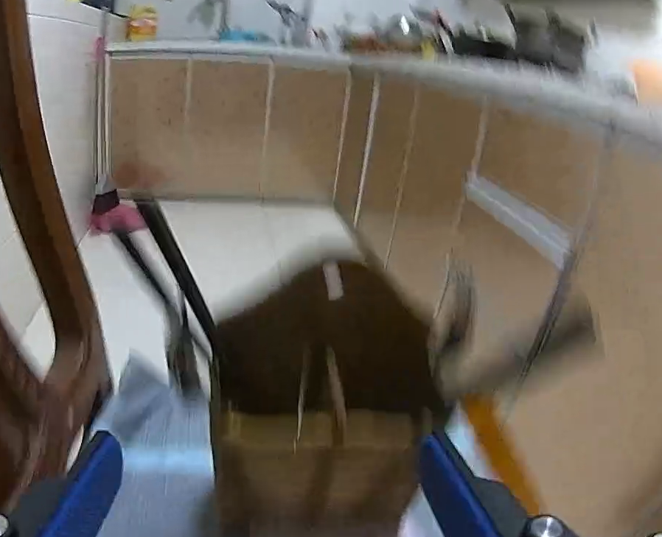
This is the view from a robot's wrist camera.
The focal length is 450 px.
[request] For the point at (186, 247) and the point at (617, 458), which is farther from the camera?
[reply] The point at (186, 247)
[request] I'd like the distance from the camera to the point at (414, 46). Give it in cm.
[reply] 183cm
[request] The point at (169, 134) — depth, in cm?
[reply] 199cm
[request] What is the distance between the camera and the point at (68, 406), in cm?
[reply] 26cm
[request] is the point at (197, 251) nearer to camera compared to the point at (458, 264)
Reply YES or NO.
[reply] NO
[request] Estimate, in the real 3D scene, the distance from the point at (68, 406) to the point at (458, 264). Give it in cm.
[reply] 100cm
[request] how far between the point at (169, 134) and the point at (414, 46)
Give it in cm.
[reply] 120cm
